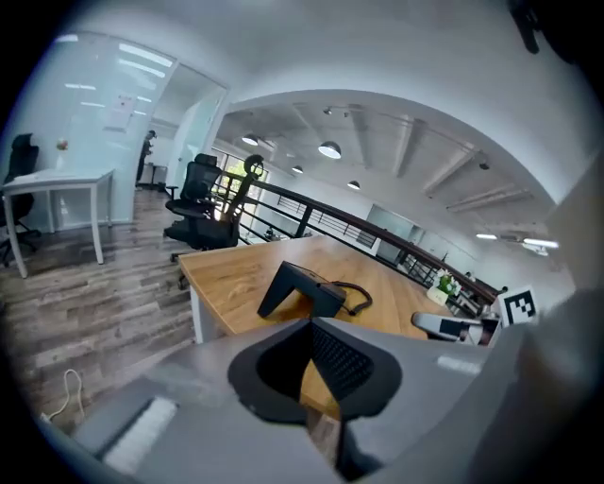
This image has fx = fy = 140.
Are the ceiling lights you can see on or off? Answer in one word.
On
Depth reading at the spot at 310,123? (in feet)
The spot at 310,123 sits about 11.6 ft away.
the depth at the spot at 346,207? (in feet)
Close to 19.1 ft.
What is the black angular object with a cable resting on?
It is resting on the wooden table.
How far into the scene is the spot at 195,170, counting from the camera? (in feet)
It's 5.2 ft away.
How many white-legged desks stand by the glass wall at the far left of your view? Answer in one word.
One
Is the spot at pixel 307,288 less than 1 ft from the camera? Answer yes or no.
Yes.
